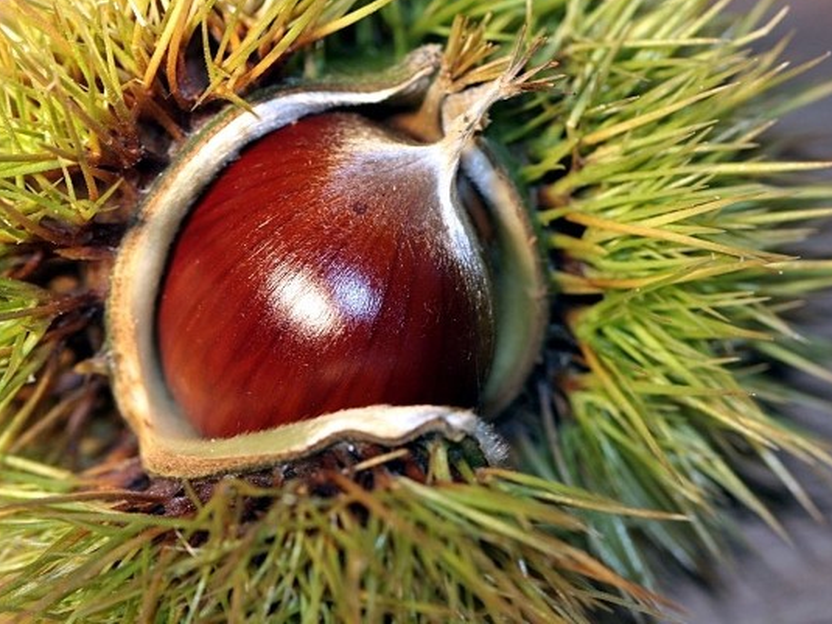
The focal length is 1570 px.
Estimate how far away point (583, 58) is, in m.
0.14
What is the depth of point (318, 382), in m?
0.12
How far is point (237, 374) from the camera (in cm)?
12.6
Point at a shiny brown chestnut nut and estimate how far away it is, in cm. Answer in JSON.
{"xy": [325, 280], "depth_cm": 12.3}
